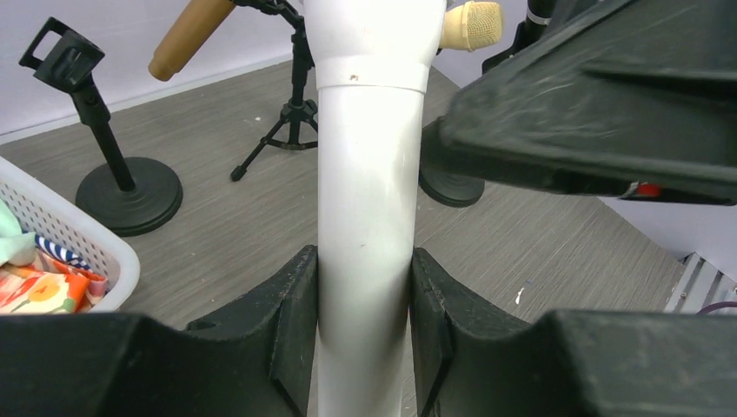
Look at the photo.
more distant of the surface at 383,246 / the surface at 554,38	The surface at 383,246
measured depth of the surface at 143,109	0.538 meters
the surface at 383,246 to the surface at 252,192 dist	0.411 meters
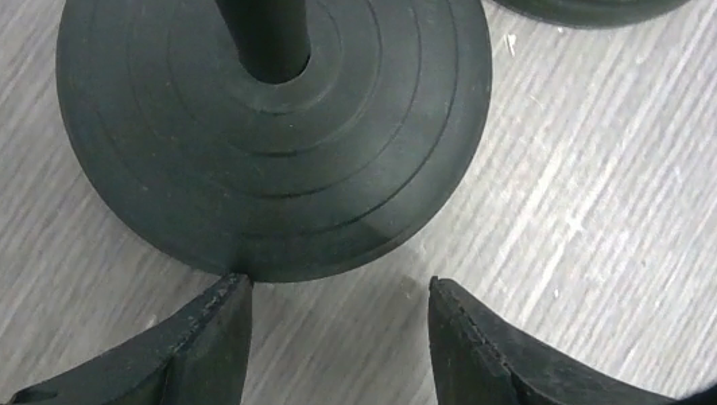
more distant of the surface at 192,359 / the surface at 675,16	The surface at 675,16
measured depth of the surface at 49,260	0.153 meters
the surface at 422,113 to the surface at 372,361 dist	0.068 meters
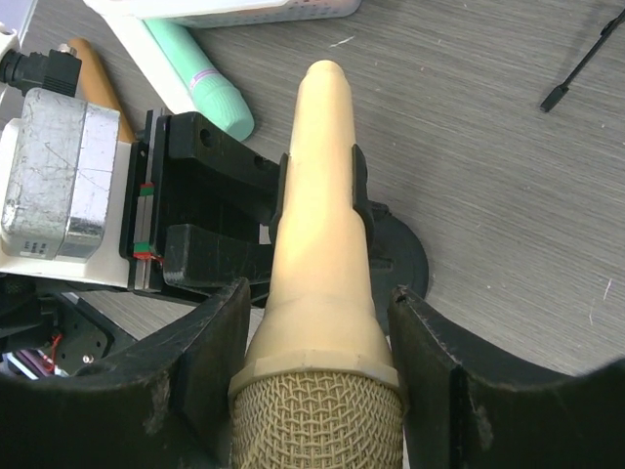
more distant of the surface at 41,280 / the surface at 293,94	The surface at 293,94
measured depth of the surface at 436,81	0.367 meters
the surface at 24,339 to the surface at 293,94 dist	0.391 meters
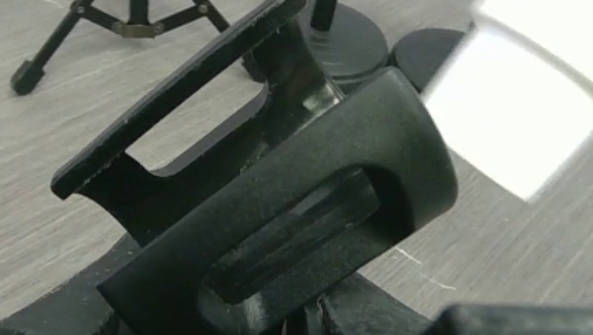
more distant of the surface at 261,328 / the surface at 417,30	The surface at 417,30
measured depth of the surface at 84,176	0.084 meters
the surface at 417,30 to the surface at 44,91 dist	0.290 meters
